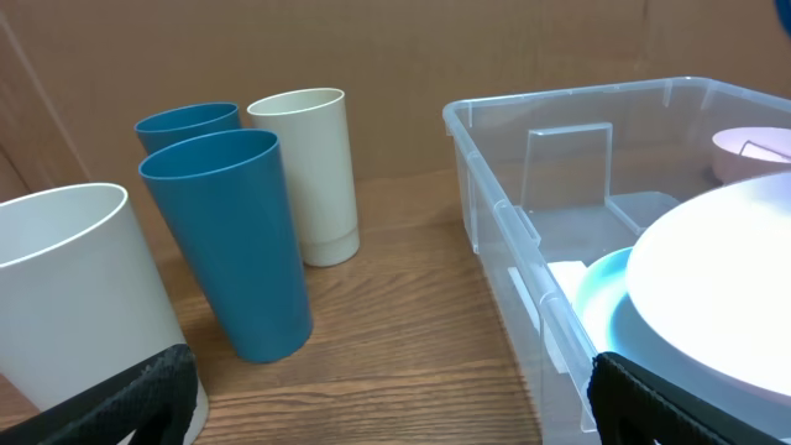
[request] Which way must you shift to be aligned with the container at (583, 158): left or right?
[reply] For the container at (583, 158), it's right.
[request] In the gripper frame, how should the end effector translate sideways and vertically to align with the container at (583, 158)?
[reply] You'd move 8.3 in right and 2.4 in down.
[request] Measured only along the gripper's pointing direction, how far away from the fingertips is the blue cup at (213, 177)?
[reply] 5.8 in from the fingertips.
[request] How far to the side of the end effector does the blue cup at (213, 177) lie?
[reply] For the blue cup at (213, 177): 4.2 in left.
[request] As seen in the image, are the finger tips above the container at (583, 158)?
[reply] No.
